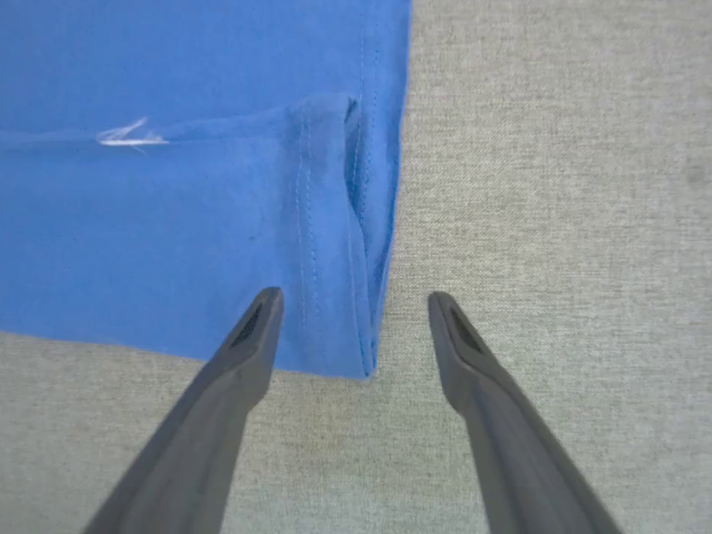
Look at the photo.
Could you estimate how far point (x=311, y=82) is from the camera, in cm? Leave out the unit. 12.9
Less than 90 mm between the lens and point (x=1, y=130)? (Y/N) N
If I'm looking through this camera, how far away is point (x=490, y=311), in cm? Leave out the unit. 12.7
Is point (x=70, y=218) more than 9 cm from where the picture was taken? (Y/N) Y
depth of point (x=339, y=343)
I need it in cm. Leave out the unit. 12.9
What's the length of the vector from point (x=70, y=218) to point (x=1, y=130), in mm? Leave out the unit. 50
